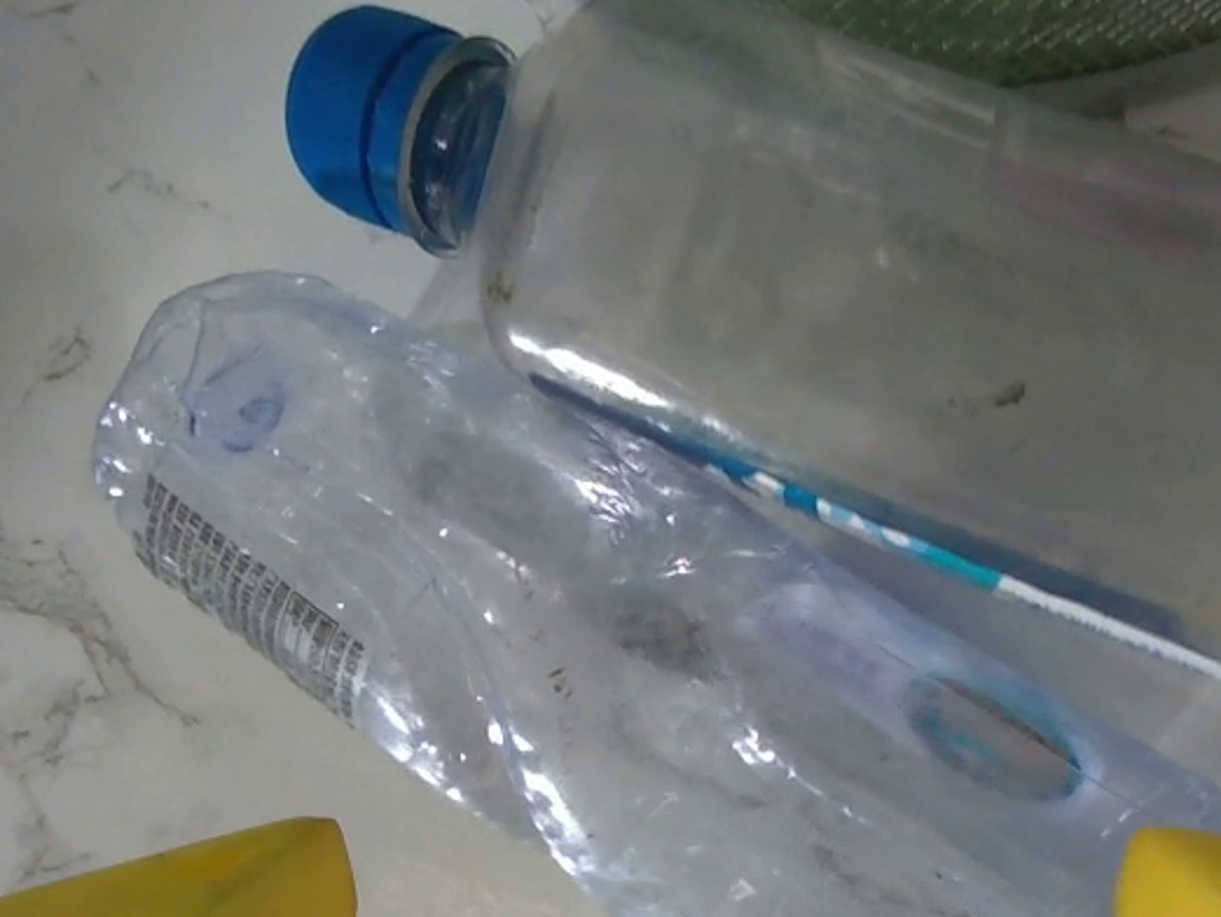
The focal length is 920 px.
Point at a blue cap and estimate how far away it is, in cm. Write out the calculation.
Position in the image: (359, 76)
Opposite edges: (333, 203), (387, 9)
Apparent span = √((387 - 333)² + (203 - 9)²) = 201 px
Physical span ≈ 2.8 cm
Depth = focal length · physical span / apparent span = 920 · 2.8 / 201 = 12.8 cm
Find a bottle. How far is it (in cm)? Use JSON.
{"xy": [1142, 387], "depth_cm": 9.9}
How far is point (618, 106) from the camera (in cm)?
11.1
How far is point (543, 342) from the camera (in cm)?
11.3
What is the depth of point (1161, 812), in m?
0.124
